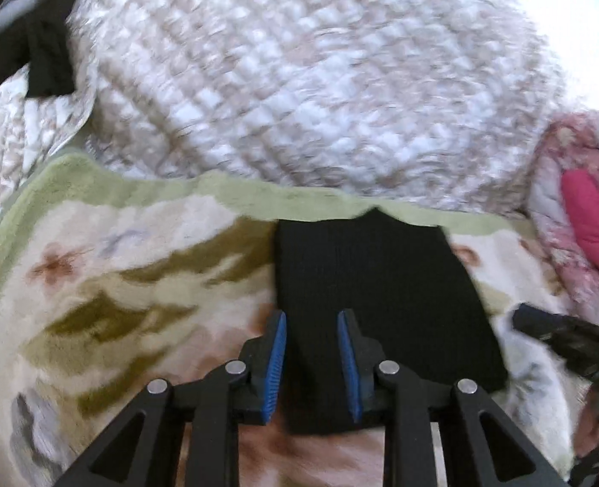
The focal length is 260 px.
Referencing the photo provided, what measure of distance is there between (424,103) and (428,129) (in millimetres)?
40

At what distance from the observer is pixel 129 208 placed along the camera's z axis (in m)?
0.248

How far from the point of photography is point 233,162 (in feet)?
1.096

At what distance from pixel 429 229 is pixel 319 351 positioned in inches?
7.47

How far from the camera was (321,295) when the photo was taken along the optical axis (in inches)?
7.66

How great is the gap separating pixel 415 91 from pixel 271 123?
0.709 ft

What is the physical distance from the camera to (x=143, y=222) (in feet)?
0.698

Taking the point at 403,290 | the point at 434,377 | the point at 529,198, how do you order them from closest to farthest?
1. the point at 434,377
2. the point at 403,290
3. the point at 529,198

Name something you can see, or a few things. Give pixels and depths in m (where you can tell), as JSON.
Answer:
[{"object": "big quilted white-and-beige cover", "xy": [314, 83], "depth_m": 0.298}, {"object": "black pants", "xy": [378, 296], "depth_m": 0.205}, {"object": "pink flowered quilt", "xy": [591, 219]}, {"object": "flowered blanket", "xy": [122, 287], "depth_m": 0.169}]

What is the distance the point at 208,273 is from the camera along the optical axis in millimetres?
225

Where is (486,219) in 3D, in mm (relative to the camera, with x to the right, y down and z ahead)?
(340, -45, 388)

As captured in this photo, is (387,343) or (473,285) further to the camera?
(473,285)

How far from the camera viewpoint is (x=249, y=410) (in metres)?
0.065

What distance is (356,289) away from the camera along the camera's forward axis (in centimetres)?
20.5

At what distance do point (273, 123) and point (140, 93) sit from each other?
18.5 cm

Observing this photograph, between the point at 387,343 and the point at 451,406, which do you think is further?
the point at 387,343

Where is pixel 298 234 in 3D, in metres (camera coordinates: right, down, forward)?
(-0.001, -0.008, 0.224)

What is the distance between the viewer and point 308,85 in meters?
0.298
